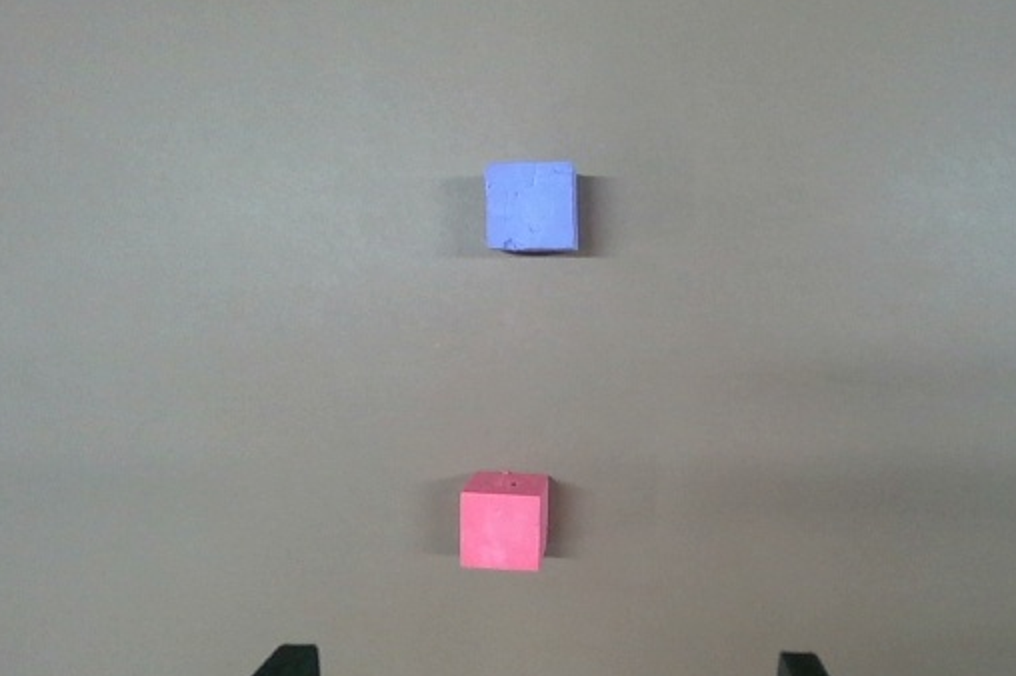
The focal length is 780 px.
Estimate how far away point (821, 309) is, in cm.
60.2
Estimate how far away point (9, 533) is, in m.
0.652
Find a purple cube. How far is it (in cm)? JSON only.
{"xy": [535, 209], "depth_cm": 54.1}
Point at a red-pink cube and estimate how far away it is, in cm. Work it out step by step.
Position in the image: (507, 521)
Opposite edges: (501, 568), (506, 473)
Span in pixels = √((506 - 501)² + (568 - 473)²) = 95 px
Real span ≈ 7.5 cm
Distance from the camera = focal length × real span / span in pixels = 780 × 7.5 / 95 = 61.6 cm
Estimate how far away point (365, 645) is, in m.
0.658
